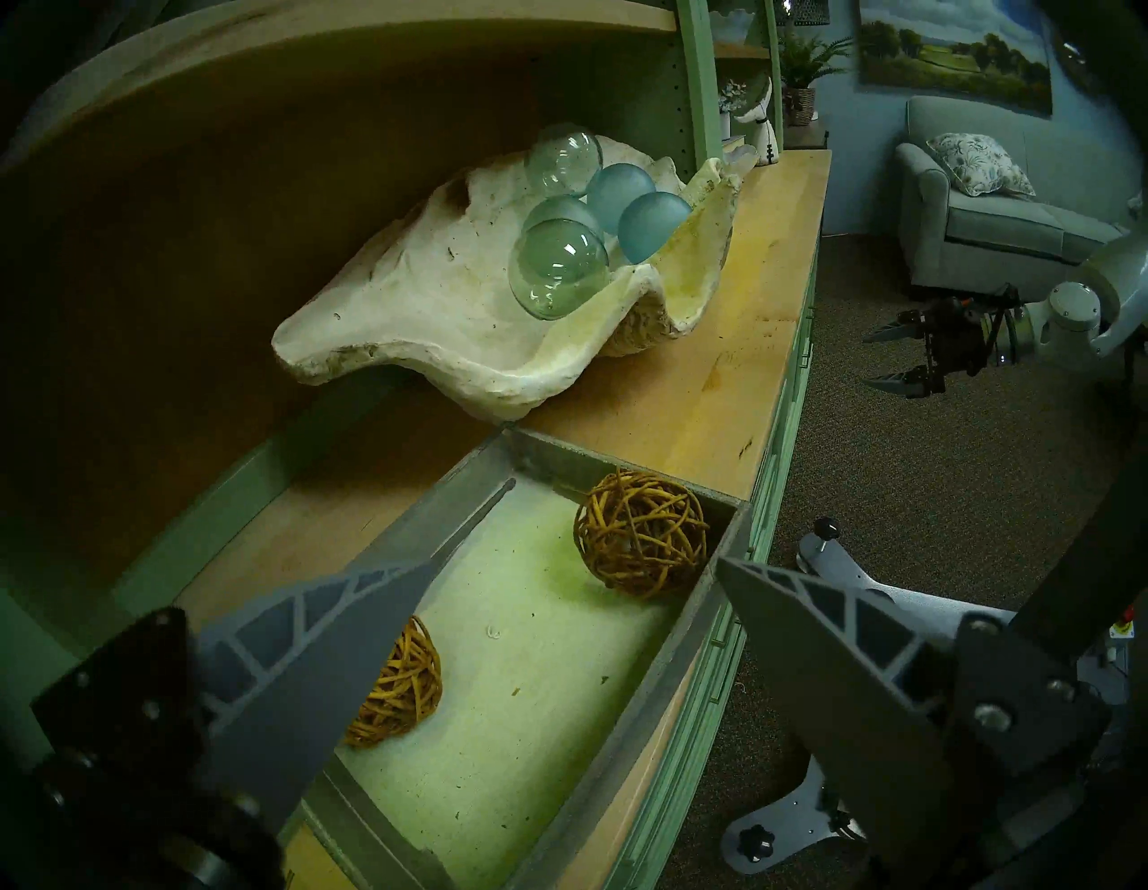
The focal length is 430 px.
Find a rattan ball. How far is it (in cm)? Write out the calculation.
Location: (639, 526)
Edges: (622, 591), (661, 477)
Size in pixels = sqrt((661 - 622)^2 + (591 - 477)^2) = 120 px
Actual size ≈ 7.0 cm
Distance = focal length * actual size / size in pixels = 430 * 7.0 / 120 = 25.1 cm
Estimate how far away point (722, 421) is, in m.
0.384
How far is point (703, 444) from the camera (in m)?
0.368
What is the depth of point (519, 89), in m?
0.639
